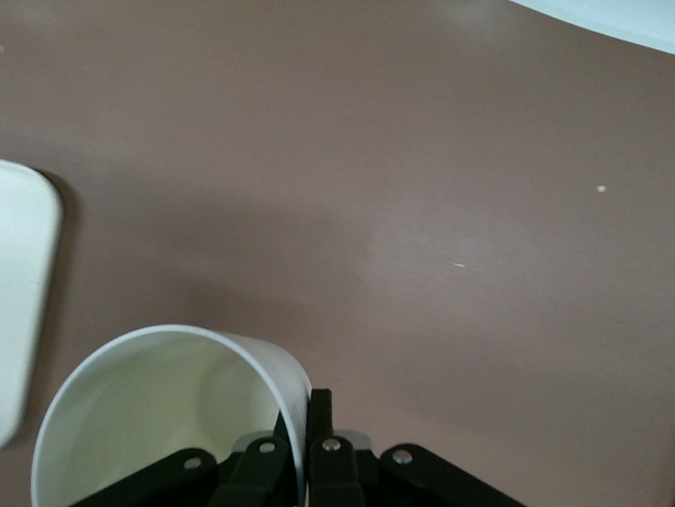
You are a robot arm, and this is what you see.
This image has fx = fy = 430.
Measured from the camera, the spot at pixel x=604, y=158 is 0.331m away.
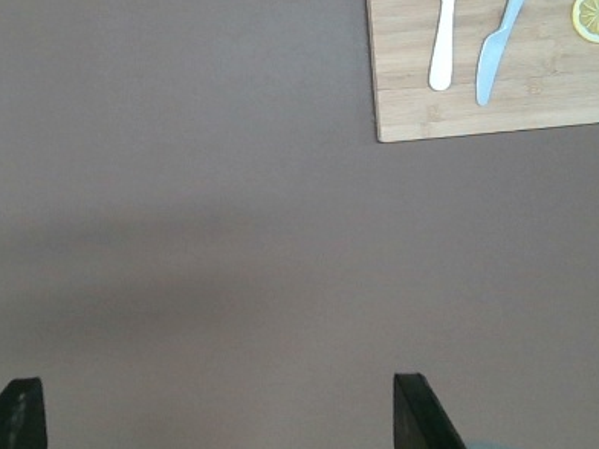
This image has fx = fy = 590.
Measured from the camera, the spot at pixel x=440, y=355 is 0.692m away.
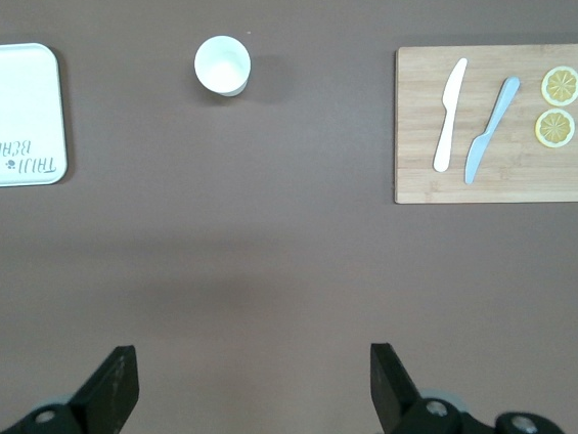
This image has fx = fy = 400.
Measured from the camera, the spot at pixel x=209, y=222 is 0.639m away.
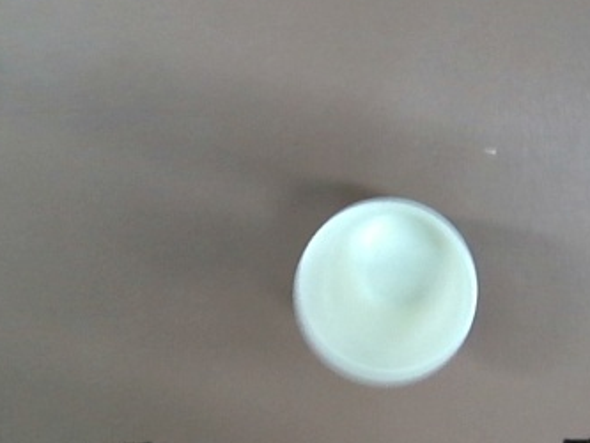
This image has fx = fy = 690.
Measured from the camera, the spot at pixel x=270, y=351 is 0.385m away.
